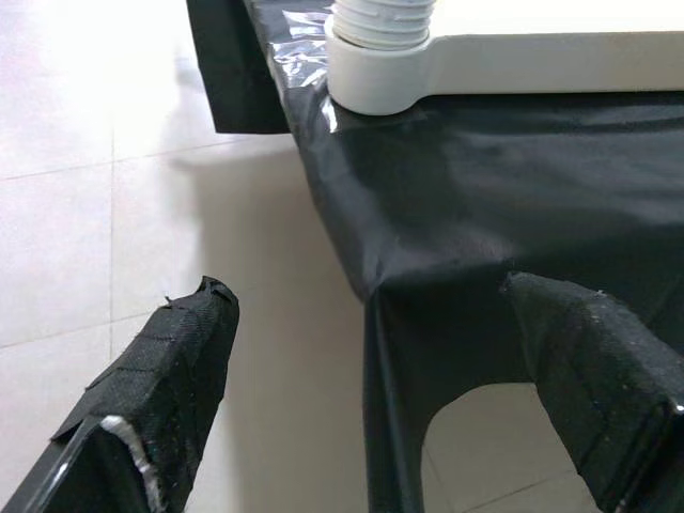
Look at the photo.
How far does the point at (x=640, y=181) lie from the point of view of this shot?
~9.3 inches

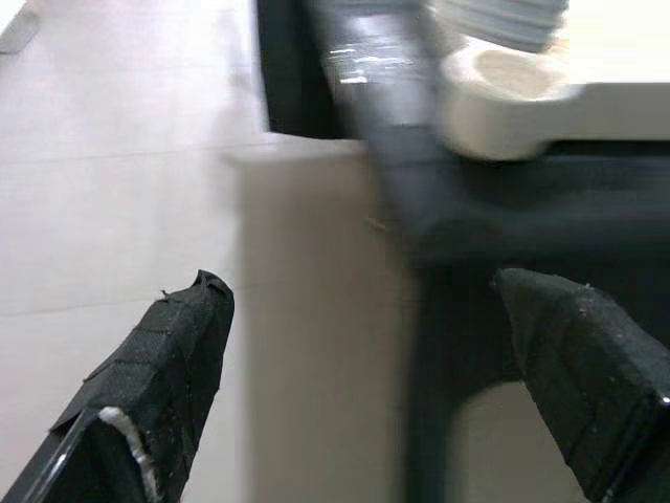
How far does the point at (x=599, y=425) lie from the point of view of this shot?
~2.6 inches

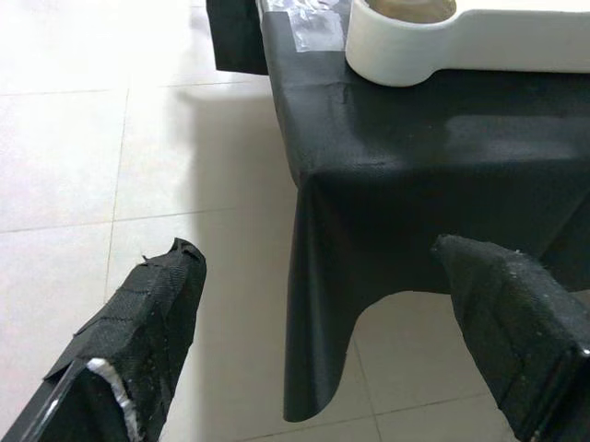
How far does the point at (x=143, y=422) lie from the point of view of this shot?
~2.7 inches

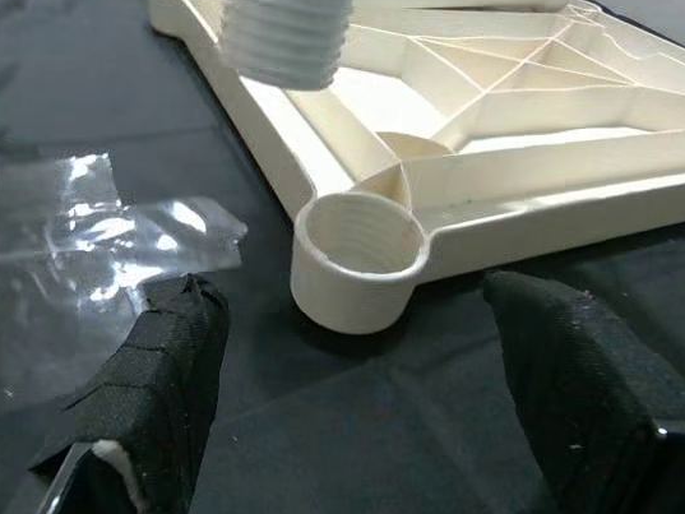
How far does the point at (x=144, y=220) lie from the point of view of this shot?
~9.6 inches

